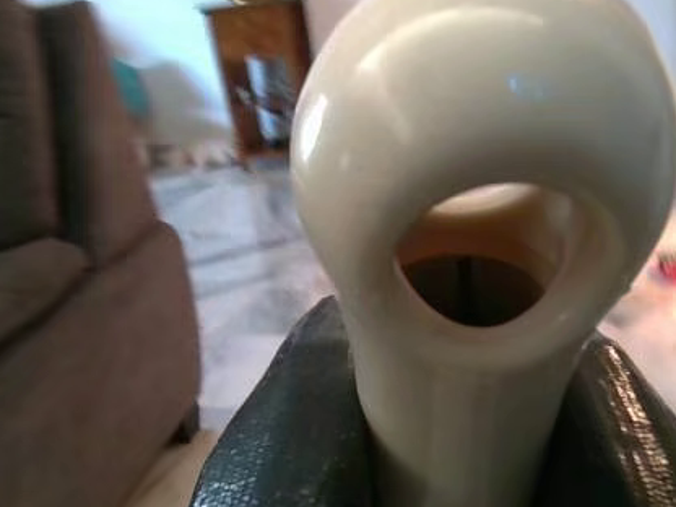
- camera to the point at [499, 436] longer than camera to the point at [13, 155]?
- No
- Taking the point at [501, 467] as the closer one, how much farther is the point at [23, 259]?
- 859 millimetres
- Estimate the distance between the camera and the point at [60, 426].
- 933 millimetres
- I need to know: is the point at [525, 413] over 30 millimetres from the camera?
- Yes
